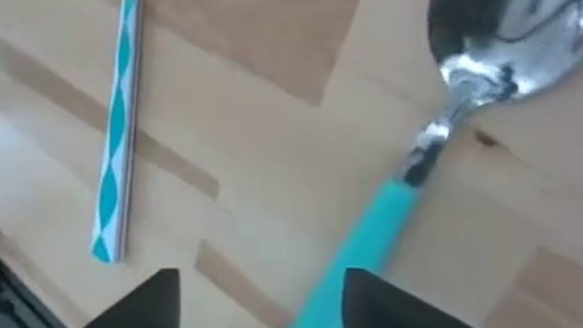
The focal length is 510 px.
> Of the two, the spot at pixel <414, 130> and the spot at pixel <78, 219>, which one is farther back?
spot at pixel <78, 219>
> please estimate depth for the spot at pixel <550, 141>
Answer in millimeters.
140
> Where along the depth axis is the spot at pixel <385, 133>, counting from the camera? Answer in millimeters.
161
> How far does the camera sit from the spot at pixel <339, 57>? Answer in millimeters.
163
